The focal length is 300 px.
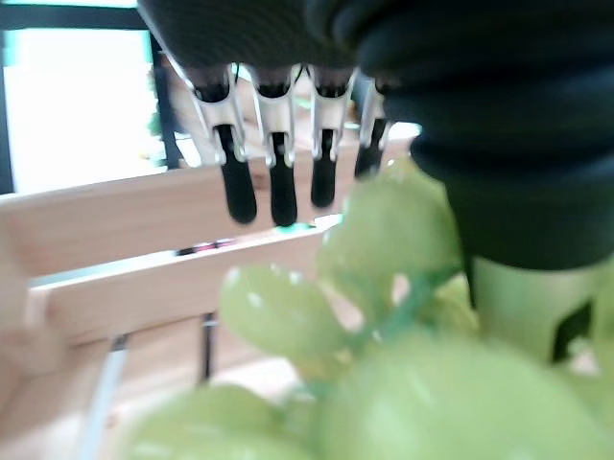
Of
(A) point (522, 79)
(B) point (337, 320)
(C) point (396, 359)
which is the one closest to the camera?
(A) point (522, 79)

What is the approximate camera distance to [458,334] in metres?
0.080

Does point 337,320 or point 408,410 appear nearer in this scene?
point 408,410

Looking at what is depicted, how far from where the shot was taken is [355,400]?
0.225 ft

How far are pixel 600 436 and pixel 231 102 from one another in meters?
0.127

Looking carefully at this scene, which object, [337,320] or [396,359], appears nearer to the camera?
[396,359]

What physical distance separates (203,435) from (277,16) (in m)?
0.090

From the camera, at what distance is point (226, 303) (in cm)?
10.0

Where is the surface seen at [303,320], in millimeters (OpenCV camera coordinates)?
(-3, 25, 100)

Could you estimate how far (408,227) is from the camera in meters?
0.085

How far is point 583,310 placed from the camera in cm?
7.7

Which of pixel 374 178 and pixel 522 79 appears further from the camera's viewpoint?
pixel 374 178

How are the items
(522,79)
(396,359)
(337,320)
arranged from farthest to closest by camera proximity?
(337,320) → (396,359) → (522,79)

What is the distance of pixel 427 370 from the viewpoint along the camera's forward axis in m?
0.064

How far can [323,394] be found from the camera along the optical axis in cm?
8.0

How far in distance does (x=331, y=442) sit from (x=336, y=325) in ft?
0.135

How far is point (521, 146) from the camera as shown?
5.4 cm

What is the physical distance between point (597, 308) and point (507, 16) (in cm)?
7.5

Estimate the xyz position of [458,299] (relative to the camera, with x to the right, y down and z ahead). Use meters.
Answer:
(0.044, 0.016, 0.092)

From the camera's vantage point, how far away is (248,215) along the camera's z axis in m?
0.137

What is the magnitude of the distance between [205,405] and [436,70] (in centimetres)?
8.9

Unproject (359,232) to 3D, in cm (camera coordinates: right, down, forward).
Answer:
(1.4, -0.4, 9.0)

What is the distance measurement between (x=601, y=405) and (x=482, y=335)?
0.092ft
